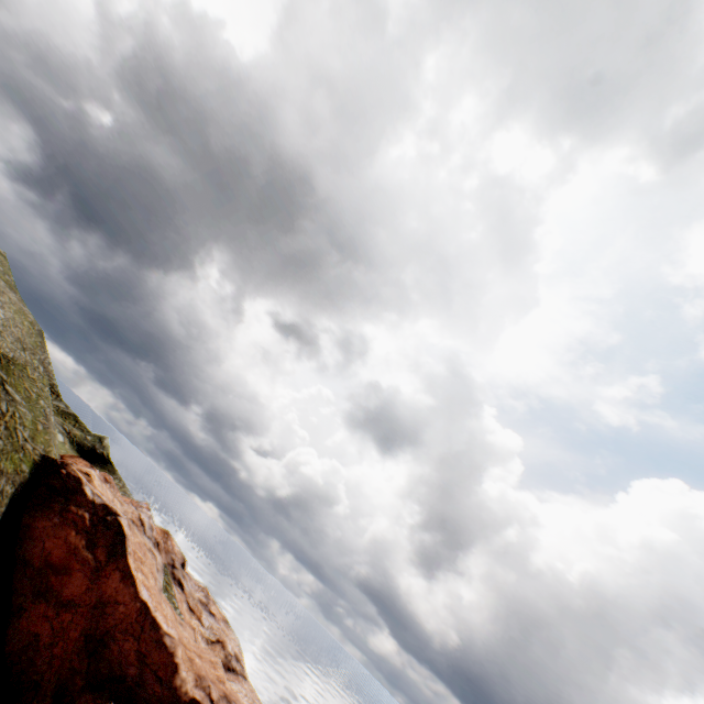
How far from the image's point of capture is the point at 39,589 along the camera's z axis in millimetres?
27453

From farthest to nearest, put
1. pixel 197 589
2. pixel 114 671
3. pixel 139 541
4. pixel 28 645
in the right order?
pixel 197 589, pixel 139 541, pixel 114 671, pixel 28 645

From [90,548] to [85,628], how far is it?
599cm

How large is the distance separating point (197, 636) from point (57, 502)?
25.0 m

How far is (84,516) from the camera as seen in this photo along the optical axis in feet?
103

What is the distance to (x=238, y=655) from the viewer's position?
46781mm

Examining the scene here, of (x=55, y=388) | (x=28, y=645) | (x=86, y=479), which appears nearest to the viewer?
(x=28, y=645)

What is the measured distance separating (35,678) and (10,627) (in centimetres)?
413

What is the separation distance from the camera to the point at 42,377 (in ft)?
124

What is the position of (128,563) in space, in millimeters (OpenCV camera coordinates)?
(-19327, 18282, 30391)

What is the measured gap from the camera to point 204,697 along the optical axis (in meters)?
31.9

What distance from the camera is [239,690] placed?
41031 mm

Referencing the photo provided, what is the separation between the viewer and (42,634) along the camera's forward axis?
84.0 ft

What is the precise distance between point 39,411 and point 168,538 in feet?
77.4

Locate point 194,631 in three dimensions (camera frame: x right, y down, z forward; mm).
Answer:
(-18806, 33353, 41938)

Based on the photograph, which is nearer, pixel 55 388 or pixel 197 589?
pixel 197 589

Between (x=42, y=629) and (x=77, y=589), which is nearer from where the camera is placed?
(x=42, y=629)

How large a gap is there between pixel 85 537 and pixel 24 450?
31.0ft

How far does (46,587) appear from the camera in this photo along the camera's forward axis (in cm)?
2772

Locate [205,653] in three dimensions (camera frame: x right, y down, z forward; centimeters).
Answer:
(-1579, 3246, 3784)

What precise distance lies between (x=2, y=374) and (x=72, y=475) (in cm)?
1127

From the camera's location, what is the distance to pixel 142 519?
137ft

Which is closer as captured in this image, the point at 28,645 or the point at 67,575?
the point at 28,645
